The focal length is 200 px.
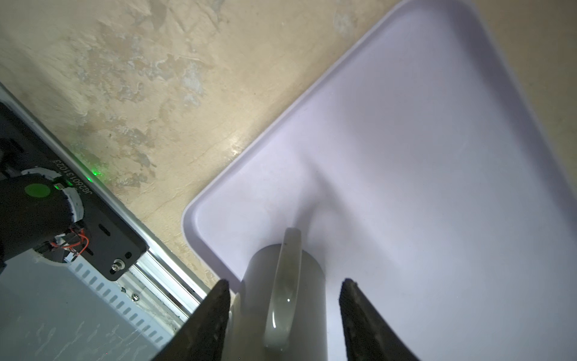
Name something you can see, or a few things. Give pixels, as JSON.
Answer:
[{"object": "mug", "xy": [311, 297]}]

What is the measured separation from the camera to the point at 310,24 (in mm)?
144

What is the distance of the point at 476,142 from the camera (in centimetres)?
14.8

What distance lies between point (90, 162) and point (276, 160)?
19.5cm

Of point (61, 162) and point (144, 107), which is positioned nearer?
point (144, 107)

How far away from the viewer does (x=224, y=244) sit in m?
0.209

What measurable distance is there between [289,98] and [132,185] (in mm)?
179

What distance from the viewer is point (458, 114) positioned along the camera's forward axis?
145 millimetres

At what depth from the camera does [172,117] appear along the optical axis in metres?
0.180

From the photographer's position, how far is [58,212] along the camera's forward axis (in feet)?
0.636

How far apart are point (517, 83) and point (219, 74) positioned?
211mm

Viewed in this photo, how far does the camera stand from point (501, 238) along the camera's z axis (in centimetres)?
16.5

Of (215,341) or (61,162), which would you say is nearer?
(215,341)

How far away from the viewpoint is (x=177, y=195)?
0.666 ft

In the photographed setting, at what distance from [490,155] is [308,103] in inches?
5.47

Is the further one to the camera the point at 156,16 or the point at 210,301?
the point at 156,16

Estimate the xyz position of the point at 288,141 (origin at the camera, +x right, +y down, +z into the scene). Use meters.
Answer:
(0.003, -0.029, 0.168)

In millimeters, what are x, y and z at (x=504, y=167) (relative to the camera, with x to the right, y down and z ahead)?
(162, -8, 150)
